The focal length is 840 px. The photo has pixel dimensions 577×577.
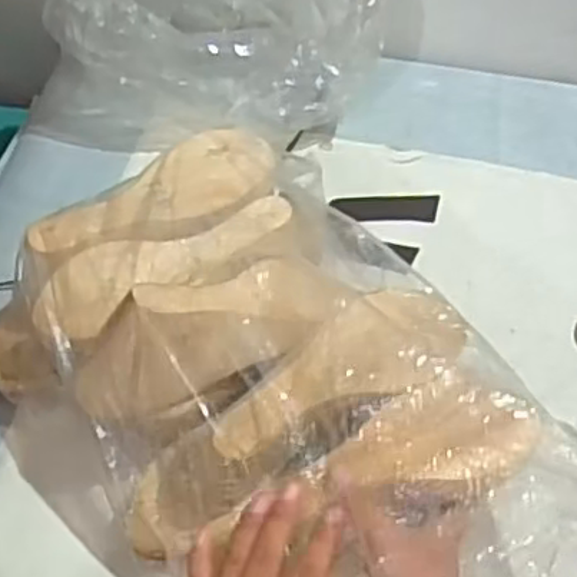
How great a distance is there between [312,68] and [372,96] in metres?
0.138

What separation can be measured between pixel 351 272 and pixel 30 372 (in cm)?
25.9

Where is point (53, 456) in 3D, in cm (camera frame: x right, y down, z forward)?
(-17.7, 12.9, 63.4)

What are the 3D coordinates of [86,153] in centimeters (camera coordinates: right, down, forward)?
(-19.1, -12.3, 83.6)

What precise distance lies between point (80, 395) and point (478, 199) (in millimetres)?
425

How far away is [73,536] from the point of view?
1.972ft

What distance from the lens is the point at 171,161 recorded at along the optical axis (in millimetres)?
666

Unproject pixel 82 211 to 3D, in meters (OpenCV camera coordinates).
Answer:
(-0.149, -0.052, 0.631)

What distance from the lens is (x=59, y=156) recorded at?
832mm

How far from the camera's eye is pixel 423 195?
0.807 m

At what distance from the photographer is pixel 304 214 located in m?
0.686

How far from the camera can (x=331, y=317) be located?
1.910 feet

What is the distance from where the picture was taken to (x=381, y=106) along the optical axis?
2.983ft

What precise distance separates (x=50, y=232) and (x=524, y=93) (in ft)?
1.670

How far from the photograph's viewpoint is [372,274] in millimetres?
676

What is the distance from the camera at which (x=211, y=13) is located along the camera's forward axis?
0.906 meters
